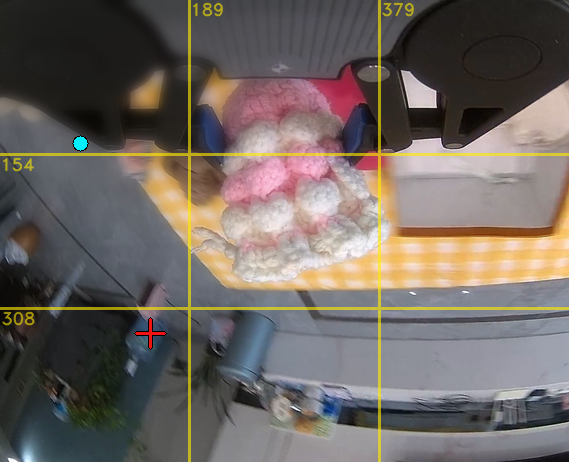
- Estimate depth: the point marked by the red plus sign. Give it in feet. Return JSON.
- {"result_ft": 7.3}
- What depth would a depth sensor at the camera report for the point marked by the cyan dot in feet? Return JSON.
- {"result_ft": 3.5}
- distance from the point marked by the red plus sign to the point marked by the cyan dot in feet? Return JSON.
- {"result_ft": 5.5}
